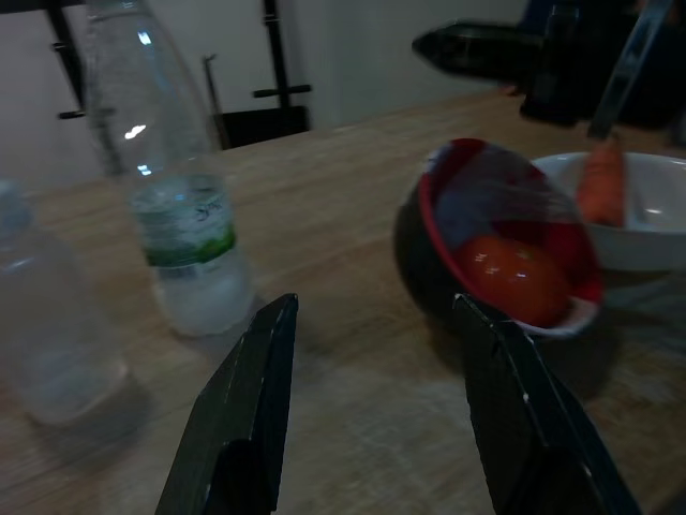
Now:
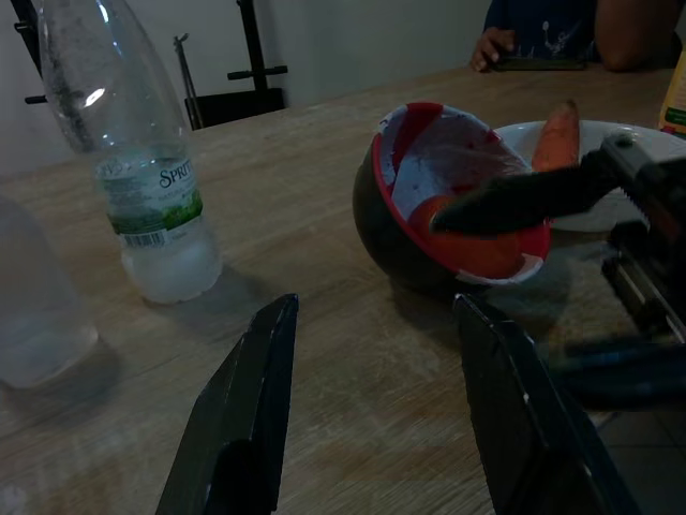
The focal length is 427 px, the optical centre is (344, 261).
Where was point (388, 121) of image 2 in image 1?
[435, 160]
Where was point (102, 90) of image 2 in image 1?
[143, 126]
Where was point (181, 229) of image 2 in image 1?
[215, 262]
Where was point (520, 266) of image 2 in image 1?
[571, 312]
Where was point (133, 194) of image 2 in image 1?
[168, 228]
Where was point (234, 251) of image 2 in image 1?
[264, 281]
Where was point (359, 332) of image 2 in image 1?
[397, 376]
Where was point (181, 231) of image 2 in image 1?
[215, 264]
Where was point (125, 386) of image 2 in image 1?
[154, 427]
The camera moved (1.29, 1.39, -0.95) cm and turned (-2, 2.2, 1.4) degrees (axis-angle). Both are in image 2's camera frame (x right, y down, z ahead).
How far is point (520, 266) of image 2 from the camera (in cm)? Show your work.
In image 1: (571, 312)
Lens distortion: small
With the camera's turn undone = (571, 312) rotated by (2, -2.2, -1.4) degrees = (551, 291)
Disparity in x = 551 − 520 = 31 px
Pixels from centre = 551 − 344 = 207 px
Depth = (focal length × move right − pixels from centre × move ahead) ÷ disparity = (427 × 1.29 − 207 × (-0.95)) ÷ 31 = (550.83 − (-196.65)) ÷ 31 = 747.48 ÷ 31 = 24.1 cm
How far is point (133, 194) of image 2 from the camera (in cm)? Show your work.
In image 1: (168, 228)
Lens distortion: small
With the camera's turn undone = (168, 228) rotated by (2, -2.2, -1.4) degrees = (147, 217)
Disparity in y = 217 − 194 = 23 px
Pixels from centre = 217 − 261 = -44 px
Depth = (focal length × move down − pixels from centre × move ahead) ÷ disparity = (427 × 1.39 − (-44) × (-0.95)) ÷ 23 = (593.53 − 41.8) ÷ 23 = 551.73 ÷ 23 = 24.0 cm
